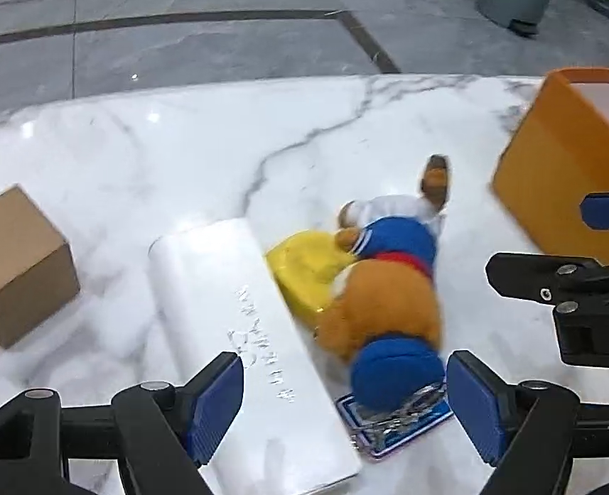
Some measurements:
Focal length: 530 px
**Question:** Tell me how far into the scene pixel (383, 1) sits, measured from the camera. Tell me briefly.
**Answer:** Looks like 1535 mm.

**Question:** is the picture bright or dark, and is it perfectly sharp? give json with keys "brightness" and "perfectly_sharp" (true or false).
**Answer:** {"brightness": "bright", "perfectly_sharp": false}

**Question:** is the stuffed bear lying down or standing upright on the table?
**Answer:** the stuffed bear is lying down on the table.

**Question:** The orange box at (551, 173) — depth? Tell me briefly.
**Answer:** It's about 333 mm away.

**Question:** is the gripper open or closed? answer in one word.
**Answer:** open

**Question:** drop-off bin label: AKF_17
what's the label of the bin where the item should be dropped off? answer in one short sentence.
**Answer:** the drop-off bin label is AKF_17.

